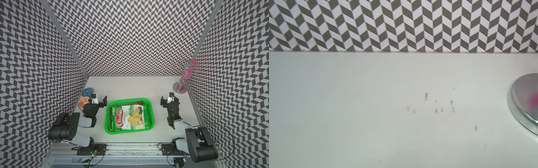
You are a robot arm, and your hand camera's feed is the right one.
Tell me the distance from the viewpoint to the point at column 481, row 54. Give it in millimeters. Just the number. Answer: 429
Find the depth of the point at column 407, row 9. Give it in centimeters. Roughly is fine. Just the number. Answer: 42
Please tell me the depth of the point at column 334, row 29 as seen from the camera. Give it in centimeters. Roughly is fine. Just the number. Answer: 49
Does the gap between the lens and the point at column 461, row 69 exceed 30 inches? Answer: nope
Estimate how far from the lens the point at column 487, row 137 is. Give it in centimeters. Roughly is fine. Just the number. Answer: 26
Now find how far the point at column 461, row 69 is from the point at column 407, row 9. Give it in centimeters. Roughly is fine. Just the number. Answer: 19
